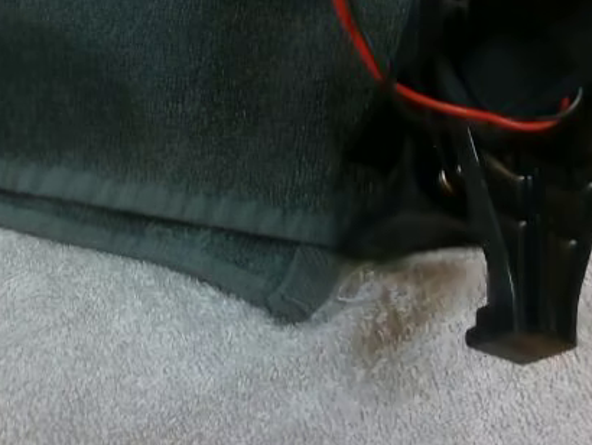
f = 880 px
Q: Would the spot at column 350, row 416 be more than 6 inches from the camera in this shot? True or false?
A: True.
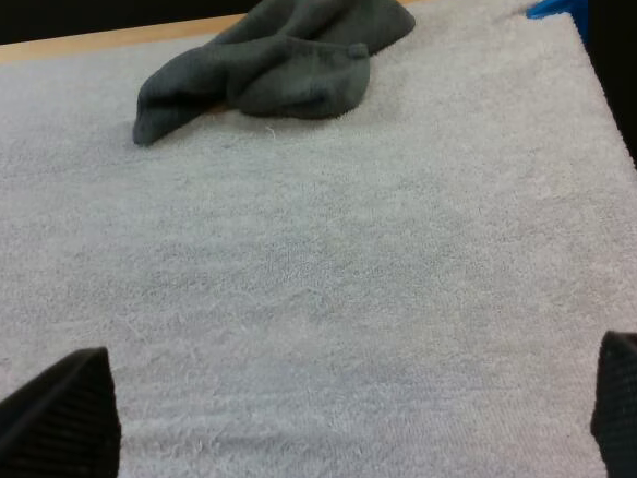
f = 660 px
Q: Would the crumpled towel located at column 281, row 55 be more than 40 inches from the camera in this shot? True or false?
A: False.
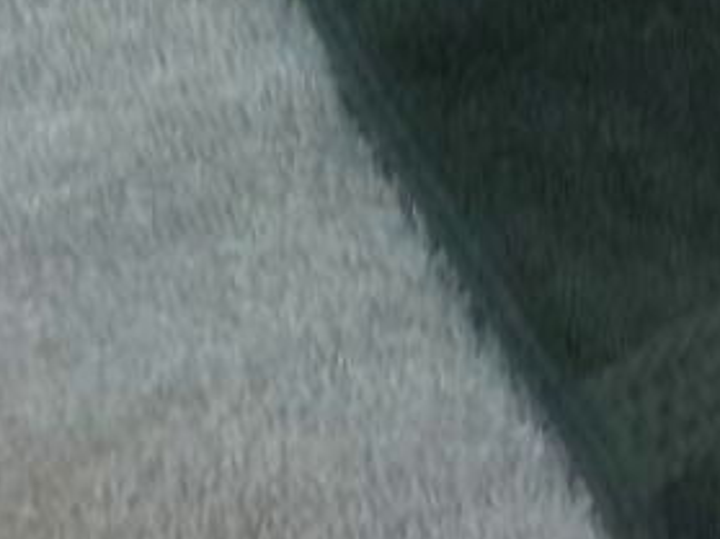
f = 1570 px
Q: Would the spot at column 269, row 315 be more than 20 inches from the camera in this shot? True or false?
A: False.
